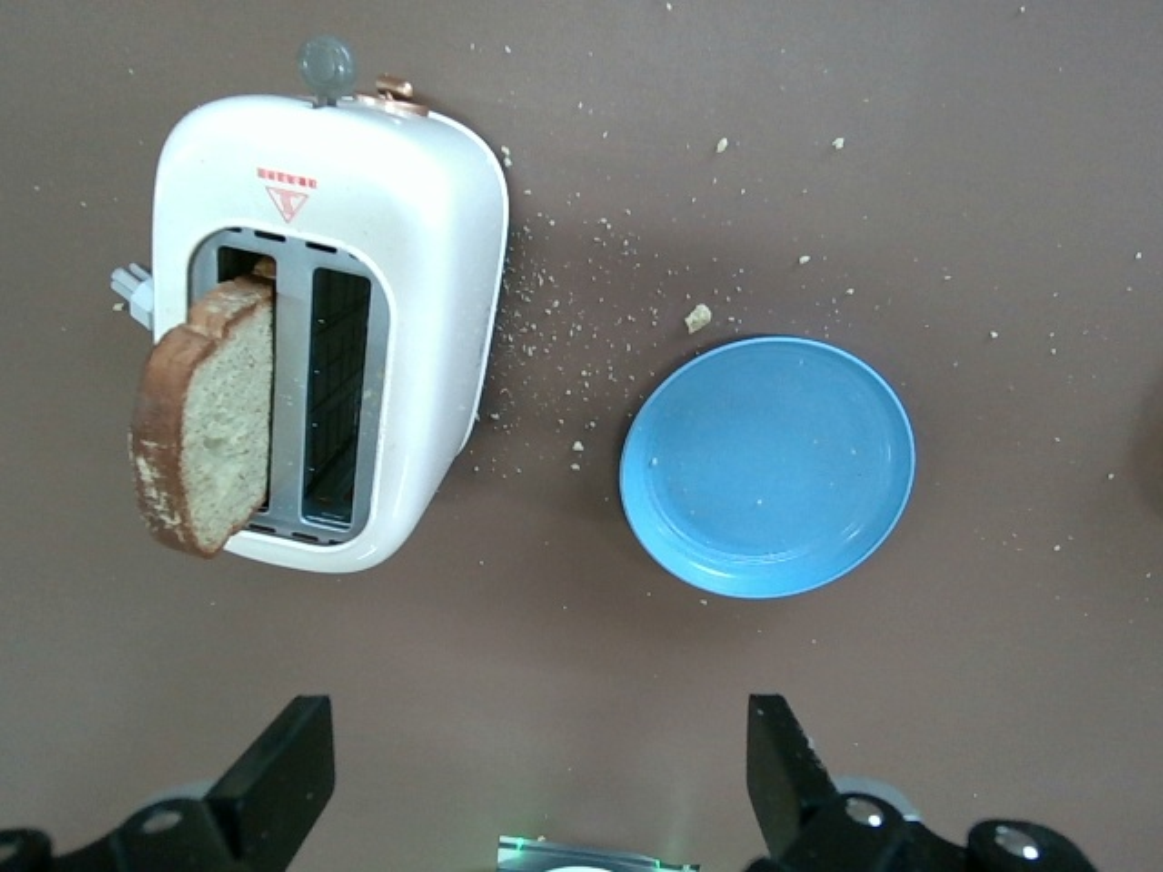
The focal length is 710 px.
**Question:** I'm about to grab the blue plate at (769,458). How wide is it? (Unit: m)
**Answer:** My estimate is 0.197 m.

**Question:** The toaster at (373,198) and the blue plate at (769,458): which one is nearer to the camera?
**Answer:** The toaster sits closer.

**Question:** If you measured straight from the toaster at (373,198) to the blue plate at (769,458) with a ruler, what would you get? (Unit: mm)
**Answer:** ~319 mm

